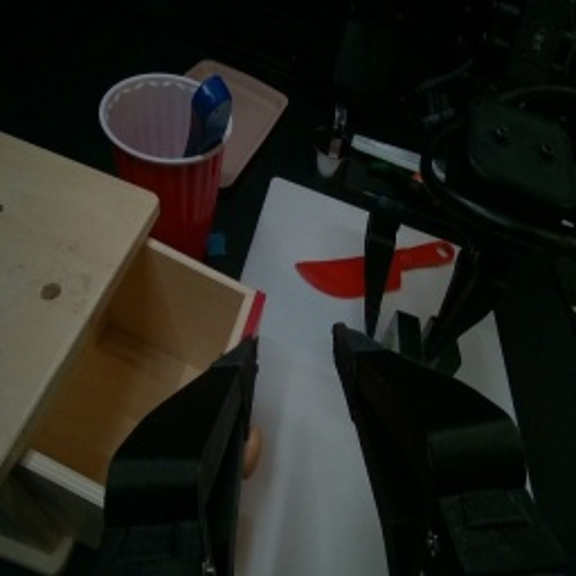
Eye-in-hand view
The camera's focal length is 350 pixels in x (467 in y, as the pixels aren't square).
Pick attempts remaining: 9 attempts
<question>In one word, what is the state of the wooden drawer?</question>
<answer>Open</answer>
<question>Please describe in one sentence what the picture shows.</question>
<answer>The picture shows a dimly lit dark surface with a red knife on a white board, a red cup holding a blue object, and a wooden unit with its drawer pulled out, viewed past the black fingers of a gripper.</answer>
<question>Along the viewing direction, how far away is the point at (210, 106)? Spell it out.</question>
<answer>twenty-one centimetres</answer>
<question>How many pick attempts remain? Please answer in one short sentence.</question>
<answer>There are 9 attempts remaining.</answer>
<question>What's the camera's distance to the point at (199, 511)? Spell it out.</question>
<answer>seven centimetres</answer>
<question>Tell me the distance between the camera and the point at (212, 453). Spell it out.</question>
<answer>eight centimetres</answer>
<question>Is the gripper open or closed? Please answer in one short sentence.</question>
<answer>The gripper is open.</answer>
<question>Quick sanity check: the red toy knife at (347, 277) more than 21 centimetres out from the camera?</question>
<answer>yes</answer>
